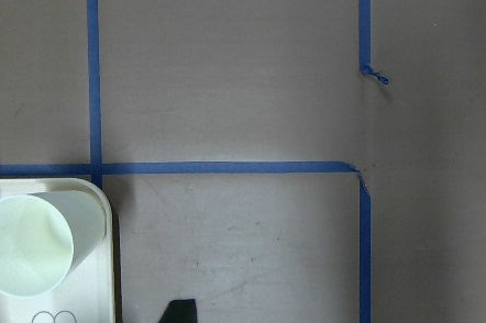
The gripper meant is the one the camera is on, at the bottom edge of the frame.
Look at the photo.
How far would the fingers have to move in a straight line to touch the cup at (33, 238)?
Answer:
approx. 38.4 centimeters
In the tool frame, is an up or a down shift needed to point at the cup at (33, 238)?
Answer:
down
